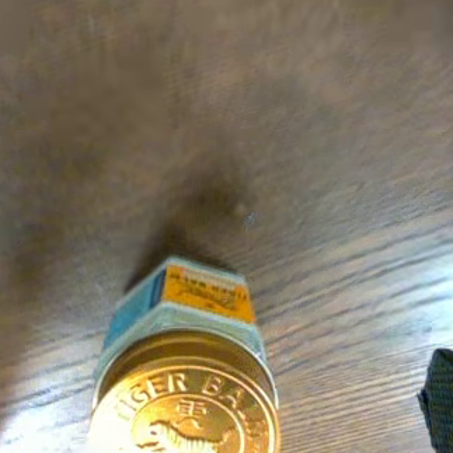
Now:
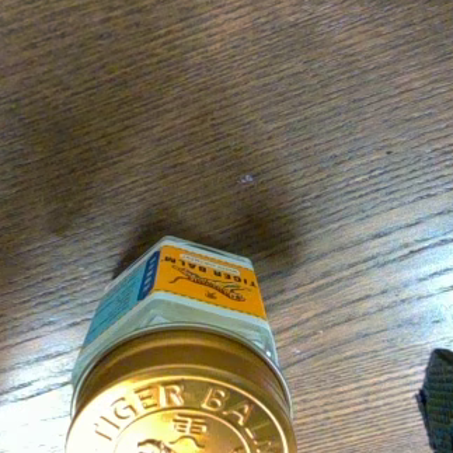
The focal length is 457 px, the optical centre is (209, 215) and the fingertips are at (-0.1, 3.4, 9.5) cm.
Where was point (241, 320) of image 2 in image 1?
[234, 325]
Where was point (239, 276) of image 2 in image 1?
[233, 291]
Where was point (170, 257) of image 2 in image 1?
[174, 274]
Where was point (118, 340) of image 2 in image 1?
[132, 341]
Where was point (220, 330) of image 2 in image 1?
[217, 332]
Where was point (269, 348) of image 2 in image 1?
[258, 349]
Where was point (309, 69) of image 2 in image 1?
[291, 117]
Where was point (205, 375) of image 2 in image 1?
[205, 365]
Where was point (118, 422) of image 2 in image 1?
[134, 405]
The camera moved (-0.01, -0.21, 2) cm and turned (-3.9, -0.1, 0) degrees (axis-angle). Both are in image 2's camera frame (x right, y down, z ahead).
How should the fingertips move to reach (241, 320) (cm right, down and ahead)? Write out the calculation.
In image 1: (234, 325)
Lens distortion: small
Corrected for the turn = (234, 325) rotated by (3.9, 0.1, 0) degrees = (234, 293)
Parallax in y = 293 - 320 = -27 px
Pixels from centre = 293 - 215 = 78 px
Depth = (focal length · move down - pixels from centre · move ahead) / parallax = (457 · (-0.21) - 78 · 2) / (-27) = (-95.97 - 156) / (-27) = -251.97 / (-27) = 9.3 cm
Right of the camera = (x - centre x) · depth / focal length = (241 - 209) · 9.3 / 457 = 0.7 cm
Down from the camera = (y - centre y) · depth / focal length = (320 - 215) · 9.3 / 457 = 2.1 cm
Offset = (right, down, depth) - fingertips = (0.7, 2.1, 9.3) - (-0.1, 3.4, 9.5) = (0.8, -1.3, -0.2) cm
Between the fingers? maybe
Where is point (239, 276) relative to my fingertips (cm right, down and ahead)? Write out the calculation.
In image 1: (233, 291)
Lens distortion: small
Corrected for the turn = (233, 291) rotated by (3.9, 0.1, 0) degrees = (234, 259)
Parallax in y = 259 - 276 = -17 px
Pixels from centre = 259 - 215 = 44 px
Depth = (focal length · move down - pixels from centre · move ahead) / parallax = (457 · (-0.21) - 44 · 2) / (-17) = (-95.97 - 88) / (-17) = -183.97 / (-17) = 10.8 cm
Right of the camera = (x - centre x) · depth / focal length = (239 - 209) · 10.8 / 457 = 0.7 cm
Down from the camera = (y - centre y) · depth / focal length = (276 - 215) · 10.8 / 457 = 1.4 cm
Offset = (right, down, depth) - fingertips = (0.7, 1.4, 10.8) - (-0.1, 3.4, 9.5) = (0.8, -2.0, 1.3) cm
Between the fingers? no
